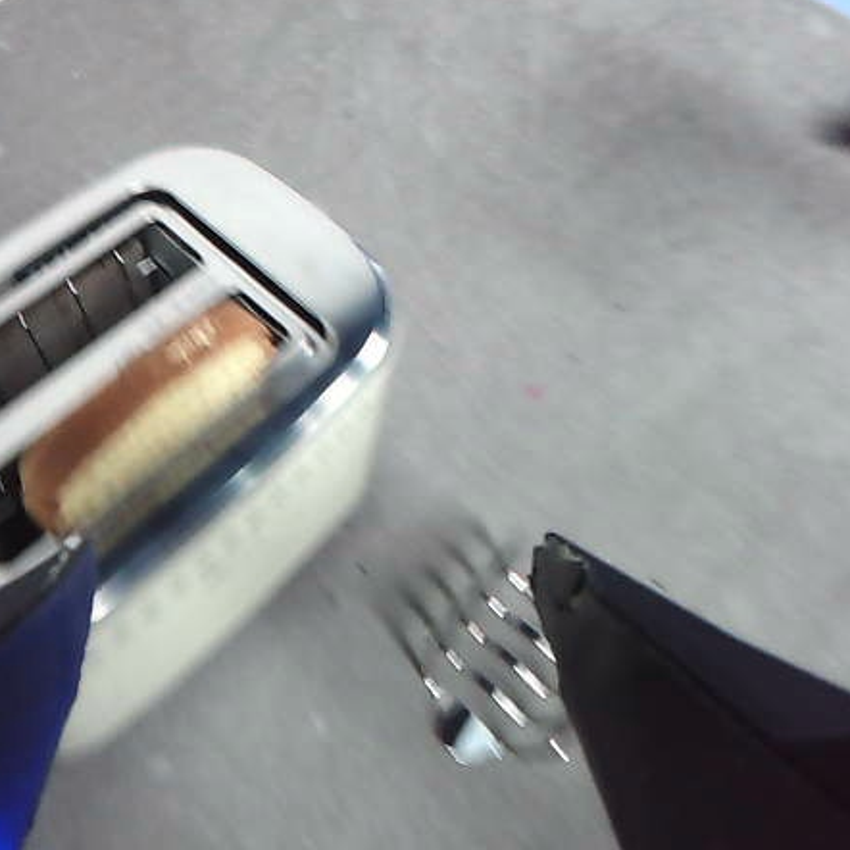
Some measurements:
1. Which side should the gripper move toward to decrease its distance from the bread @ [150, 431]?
Left
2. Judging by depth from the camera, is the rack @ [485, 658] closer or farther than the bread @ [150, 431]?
Farther
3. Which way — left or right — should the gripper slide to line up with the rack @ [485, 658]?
Right
